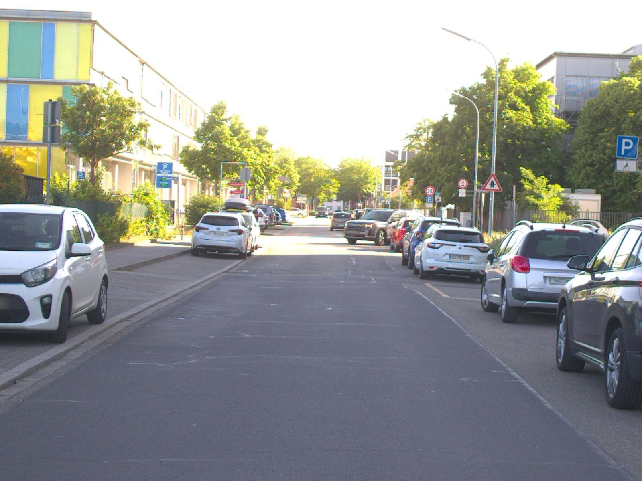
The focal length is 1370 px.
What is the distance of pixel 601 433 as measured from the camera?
10282 mm

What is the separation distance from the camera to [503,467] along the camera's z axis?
8.65 metres

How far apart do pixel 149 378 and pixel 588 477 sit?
17.4 feet

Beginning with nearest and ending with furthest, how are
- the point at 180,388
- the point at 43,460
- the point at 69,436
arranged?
the point at 43,460 → the point at 69,436 → the point at 180,388

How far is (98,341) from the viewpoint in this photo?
15796 millimetres

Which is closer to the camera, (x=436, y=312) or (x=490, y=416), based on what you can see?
(x=490, y=416)

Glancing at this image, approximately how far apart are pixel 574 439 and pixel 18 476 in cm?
398

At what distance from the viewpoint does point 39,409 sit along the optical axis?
35.6 feet

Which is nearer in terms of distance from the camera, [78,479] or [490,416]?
[78,479]

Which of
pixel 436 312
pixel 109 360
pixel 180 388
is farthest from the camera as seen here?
pixel 436 312

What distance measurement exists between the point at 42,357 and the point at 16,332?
80 cm

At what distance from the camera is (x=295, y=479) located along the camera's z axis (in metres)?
8.07

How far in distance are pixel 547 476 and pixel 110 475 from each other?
2.65 meters

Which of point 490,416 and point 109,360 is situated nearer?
point 490,416

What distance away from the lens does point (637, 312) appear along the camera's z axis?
35.6ft

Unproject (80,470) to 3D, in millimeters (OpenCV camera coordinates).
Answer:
(-1452, 1382, 8317)

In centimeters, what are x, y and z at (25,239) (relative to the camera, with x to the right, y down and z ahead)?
(-361, -1, 1685)

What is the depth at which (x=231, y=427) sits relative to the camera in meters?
9.94

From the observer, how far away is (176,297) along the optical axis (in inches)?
938

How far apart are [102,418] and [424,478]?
308cm

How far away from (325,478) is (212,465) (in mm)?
787

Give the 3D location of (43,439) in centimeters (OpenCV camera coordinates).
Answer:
(-191, 136, 949)

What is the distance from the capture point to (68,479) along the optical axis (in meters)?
8.06
